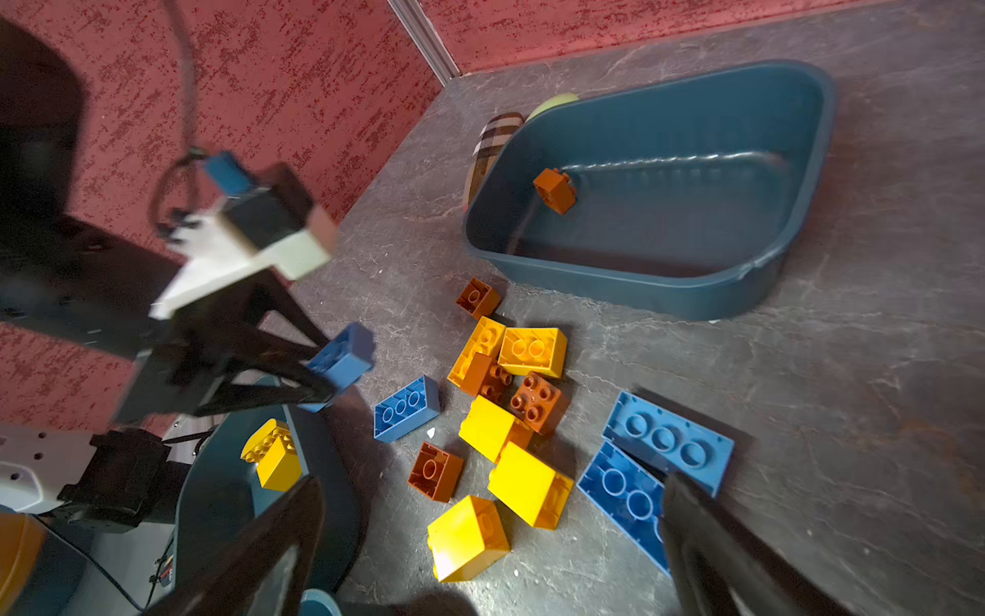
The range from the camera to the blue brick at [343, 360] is 23.3 cm.
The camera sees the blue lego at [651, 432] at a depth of 20.6 cm.
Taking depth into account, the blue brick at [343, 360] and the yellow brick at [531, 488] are 14.3 cm apart.
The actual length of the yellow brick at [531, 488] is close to 4.9 cm.
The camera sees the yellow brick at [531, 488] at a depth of 21.0 cm.
